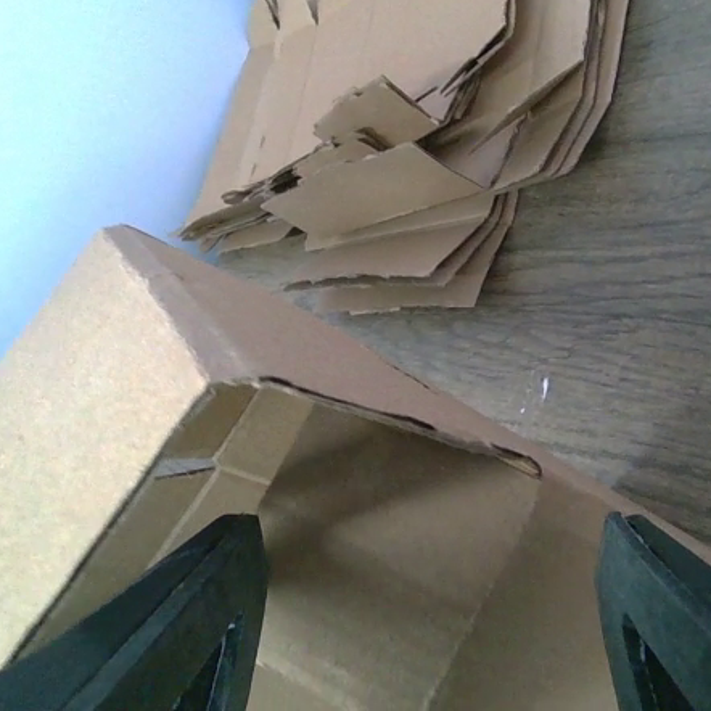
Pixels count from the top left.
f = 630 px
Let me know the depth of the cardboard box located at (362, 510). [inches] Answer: The cardboard box located at (362, 510) sits about 4.1 inches away.
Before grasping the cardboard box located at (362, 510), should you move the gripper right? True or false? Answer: False
